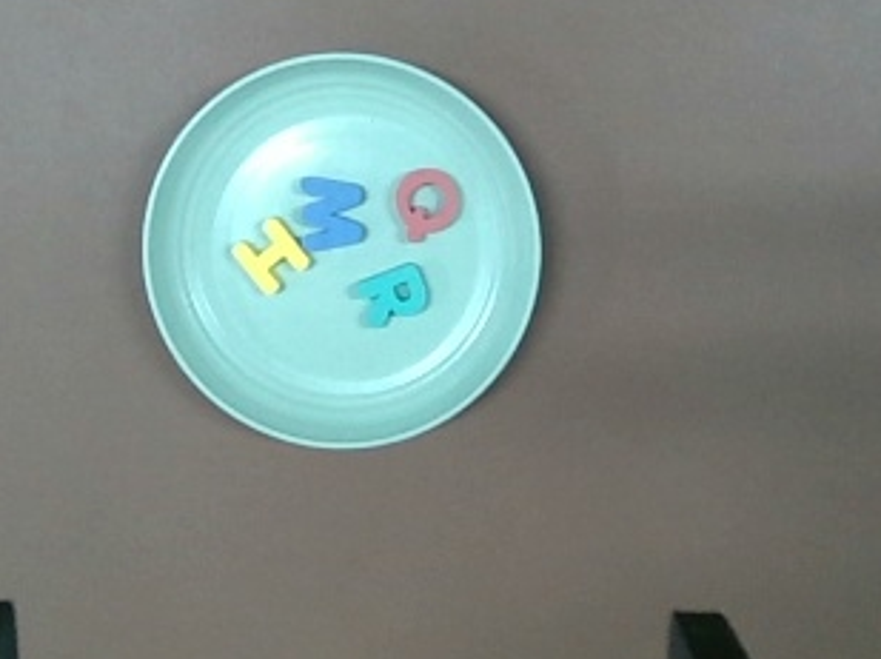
1. Let's figure out how wide the mint green plate is. No need to be exact. Say it as you would aloud.
twenty centimetres
